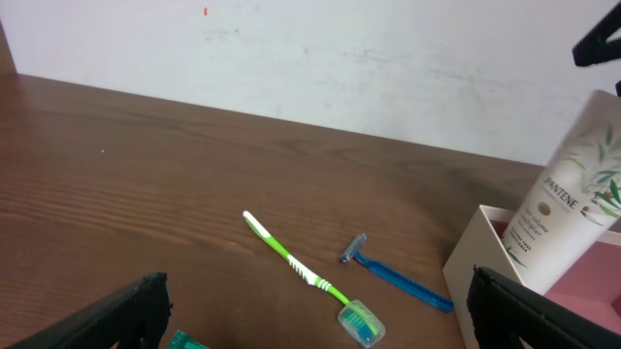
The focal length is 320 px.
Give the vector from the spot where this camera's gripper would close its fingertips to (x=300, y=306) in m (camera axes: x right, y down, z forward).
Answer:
(-0.011, 0.083, 0.183)

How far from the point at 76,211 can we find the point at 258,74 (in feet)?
1.20

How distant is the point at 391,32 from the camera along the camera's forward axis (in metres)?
0.53

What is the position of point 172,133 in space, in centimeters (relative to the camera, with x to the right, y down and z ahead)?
(-22.6, -6.7, 50.4)

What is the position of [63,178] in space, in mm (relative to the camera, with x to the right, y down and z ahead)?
(-296, 5, 369)

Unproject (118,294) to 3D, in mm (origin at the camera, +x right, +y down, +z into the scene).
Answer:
(-47, 29, 75)

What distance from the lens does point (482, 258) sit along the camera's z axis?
275 mm

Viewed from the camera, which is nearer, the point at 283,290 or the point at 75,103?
the point at 283,290

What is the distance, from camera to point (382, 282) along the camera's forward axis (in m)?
0.32

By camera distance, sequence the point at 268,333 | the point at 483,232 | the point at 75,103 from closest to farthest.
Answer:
the point at 268,333 < the point at 483,232 < the point at 75,103

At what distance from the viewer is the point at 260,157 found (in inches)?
19.12

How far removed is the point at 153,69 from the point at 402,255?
0.54 m

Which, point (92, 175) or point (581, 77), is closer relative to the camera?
point (92, 175)

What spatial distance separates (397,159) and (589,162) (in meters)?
0.34

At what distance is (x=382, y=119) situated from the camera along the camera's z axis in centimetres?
60.7

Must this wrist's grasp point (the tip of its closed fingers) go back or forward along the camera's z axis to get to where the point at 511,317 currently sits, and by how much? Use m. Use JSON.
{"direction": "back", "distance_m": 0.020}

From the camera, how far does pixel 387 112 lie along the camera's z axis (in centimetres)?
60.0

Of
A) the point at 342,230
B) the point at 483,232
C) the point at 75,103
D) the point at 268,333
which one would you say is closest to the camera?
the point at 268,333

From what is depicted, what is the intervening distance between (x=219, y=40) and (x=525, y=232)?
20.79 inches

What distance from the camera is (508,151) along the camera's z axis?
0.63 m

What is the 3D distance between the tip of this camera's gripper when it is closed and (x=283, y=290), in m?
0.21

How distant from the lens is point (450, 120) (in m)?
0.60

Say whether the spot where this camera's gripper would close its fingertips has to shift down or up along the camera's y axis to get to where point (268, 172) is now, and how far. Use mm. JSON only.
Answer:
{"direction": "up", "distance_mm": 38}

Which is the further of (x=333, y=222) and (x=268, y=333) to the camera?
(x=333, y=222)

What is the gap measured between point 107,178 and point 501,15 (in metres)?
0.63

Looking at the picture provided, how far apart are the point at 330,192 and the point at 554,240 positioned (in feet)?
0.84

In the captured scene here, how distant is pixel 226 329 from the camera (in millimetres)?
250
